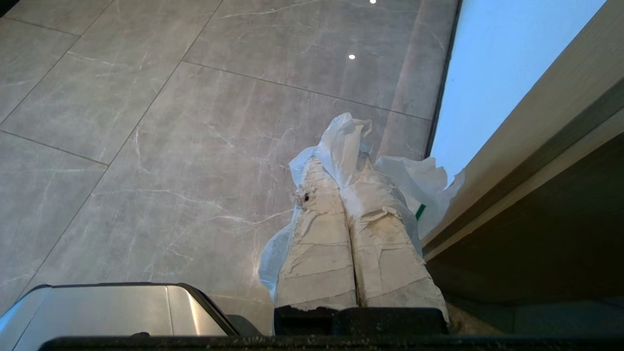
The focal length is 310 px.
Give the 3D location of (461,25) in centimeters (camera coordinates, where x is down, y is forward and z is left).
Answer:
(-45.6, 92.8, -44.9)

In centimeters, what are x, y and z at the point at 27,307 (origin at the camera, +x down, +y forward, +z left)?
(20.3, 49.0, 44.4)

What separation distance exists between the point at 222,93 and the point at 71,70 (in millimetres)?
555

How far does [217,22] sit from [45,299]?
1.00 metres

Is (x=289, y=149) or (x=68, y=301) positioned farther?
(x=289, y=149)

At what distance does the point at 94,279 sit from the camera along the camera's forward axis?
766 mm

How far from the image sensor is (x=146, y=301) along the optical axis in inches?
19.04

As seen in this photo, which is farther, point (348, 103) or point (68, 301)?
point (348, 103)

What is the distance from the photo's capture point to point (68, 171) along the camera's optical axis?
898 millimetres

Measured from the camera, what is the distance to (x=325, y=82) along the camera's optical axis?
3.284 ft

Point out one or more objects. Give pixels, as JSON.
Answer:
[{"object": "trash bag", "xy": [347, 137]}]

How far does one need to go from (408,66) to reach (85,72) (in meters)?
1.09

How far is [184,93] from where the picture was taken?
1005 millimetres

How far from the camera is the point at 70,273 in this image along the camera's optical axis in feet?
2.53

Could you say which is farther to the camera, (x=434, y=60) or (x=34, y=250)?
(x=434, y=60)

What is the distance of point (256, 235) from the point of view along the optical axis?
2.611 feet

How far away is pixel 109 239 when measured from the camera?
80.6cm

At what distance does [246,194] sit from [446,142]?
51.0 centimetres
